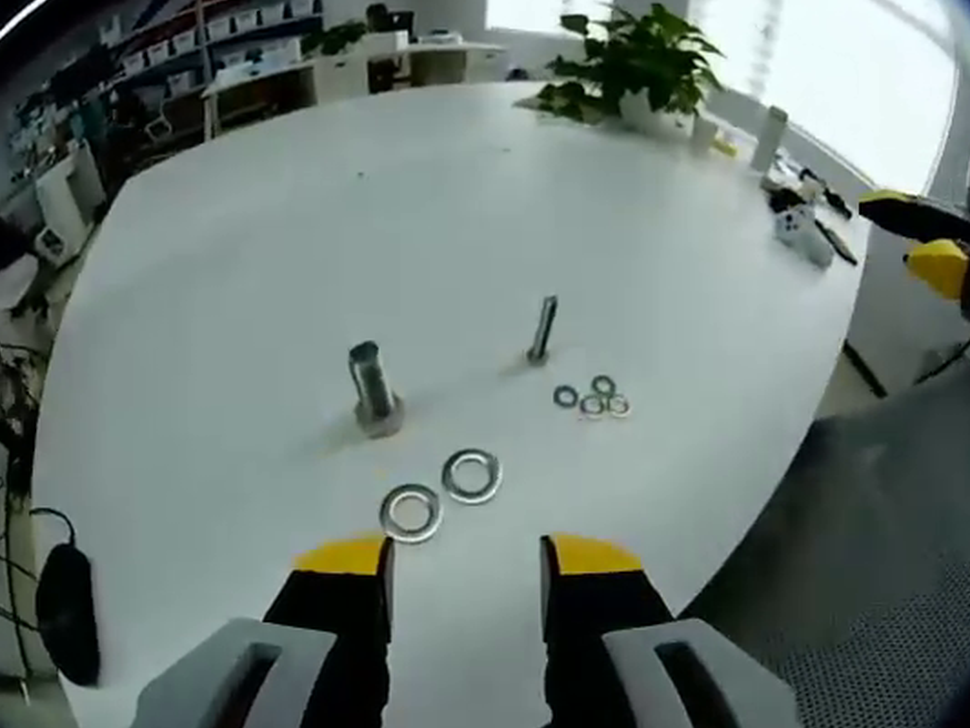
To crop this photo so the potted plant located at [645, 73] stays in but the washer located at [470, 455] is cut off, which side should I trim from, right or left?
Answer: Left
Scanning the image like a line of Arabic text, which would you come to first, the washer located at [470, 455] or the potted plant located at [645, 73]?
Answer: The potted plant
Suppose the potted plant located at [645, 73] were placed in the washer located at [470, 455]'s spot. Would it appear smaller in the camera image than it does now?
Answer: No
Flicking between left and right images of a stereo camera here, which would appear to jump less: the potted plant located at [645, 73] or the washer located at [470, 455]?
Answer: The potted plant
